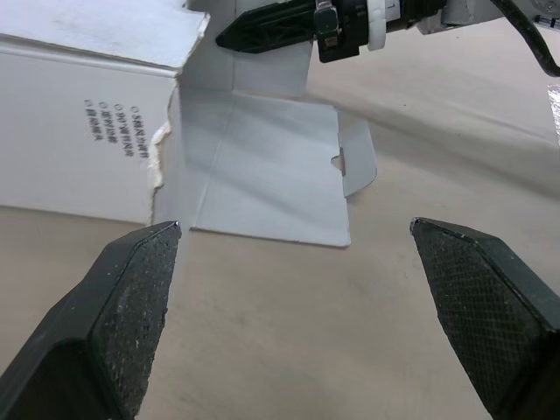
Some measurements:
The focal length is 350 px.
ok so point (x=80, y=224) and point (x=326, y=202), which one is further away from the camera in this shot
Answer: The more distant is point (x=326, y=202).
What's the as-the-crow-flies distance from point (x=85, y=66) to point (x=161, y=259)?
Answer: Just about 8.1 cm.
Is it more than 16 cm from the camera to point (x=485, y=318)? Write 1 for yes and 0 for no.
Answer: 0
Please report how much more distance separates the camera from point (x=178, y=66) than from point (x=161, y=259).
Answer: 3.6 cm behind.
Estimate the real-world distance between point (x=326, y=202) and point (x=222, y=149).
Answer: About 7.9 cm.
